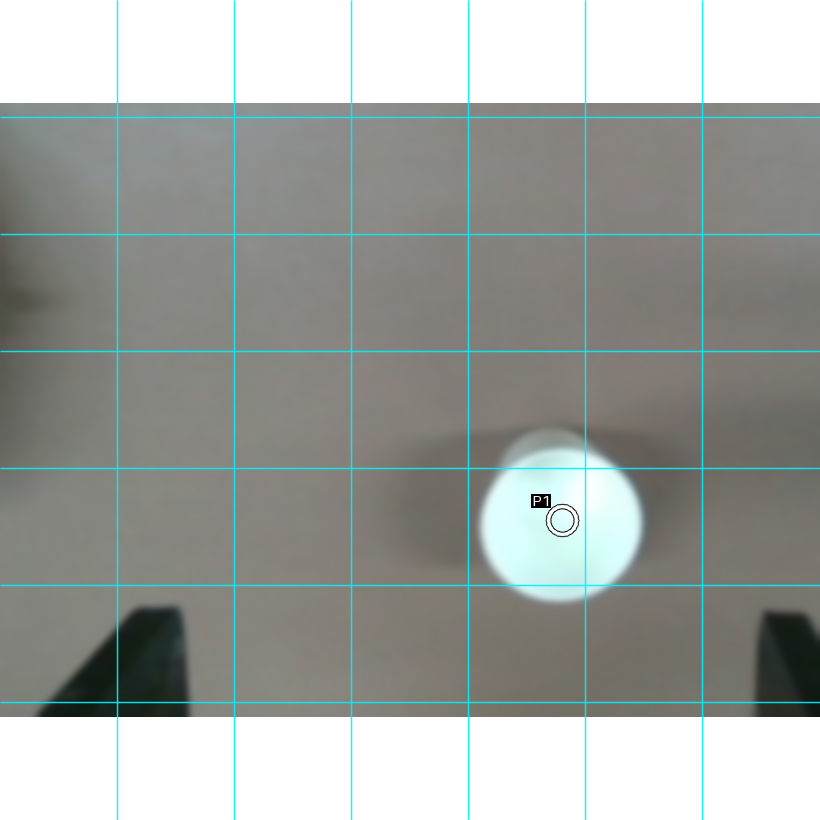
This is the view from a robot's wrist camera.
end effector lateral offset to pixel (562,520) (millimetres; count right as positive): +25
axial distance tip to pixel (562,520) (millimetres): 300
